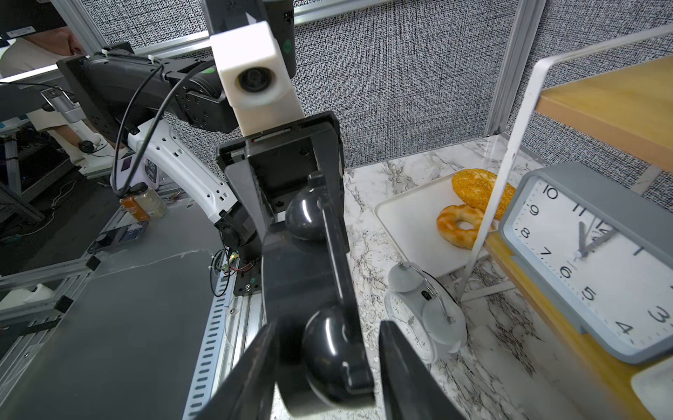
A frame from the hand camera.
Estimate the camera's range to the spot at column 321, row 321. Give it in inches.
About 3.4 in.
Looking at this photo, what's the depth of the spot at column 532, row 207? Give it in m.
About 0.255 m.
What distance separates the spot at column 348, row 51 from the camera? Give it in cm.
About 62.5 cm.
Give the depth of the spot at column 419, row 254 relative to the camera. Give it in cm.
About 49.5 cm.
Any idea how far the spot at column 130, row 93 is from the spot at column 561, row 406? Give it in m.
About 0.705 m.
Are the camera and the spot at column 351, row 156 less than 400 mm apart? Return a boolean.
False
